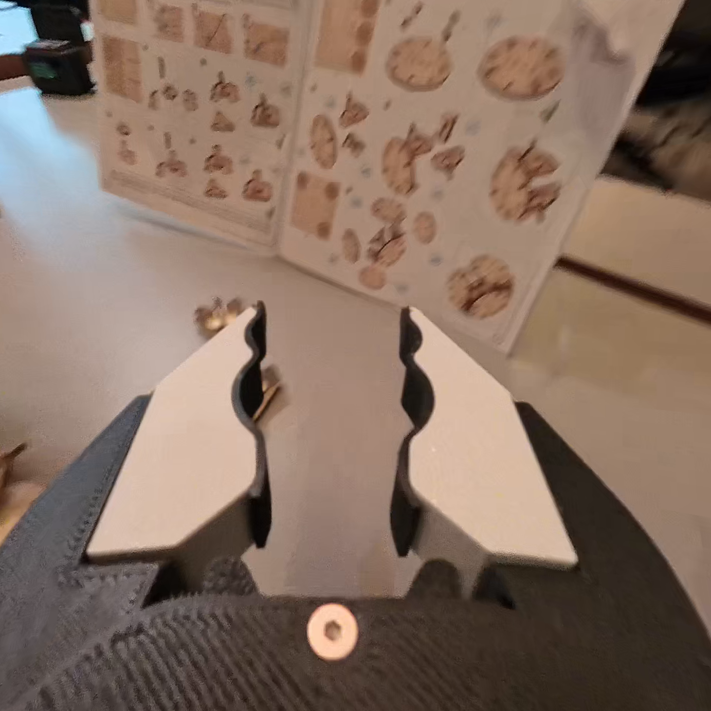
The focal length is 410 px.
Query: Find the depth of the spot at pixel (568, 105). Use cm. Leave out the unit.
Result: 19.6
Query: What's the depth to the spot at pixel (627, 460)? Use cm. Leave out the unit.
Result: 20.6
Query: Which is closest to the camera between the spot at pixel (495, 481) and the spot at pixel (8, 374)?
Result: spot at pixel (495, 481)
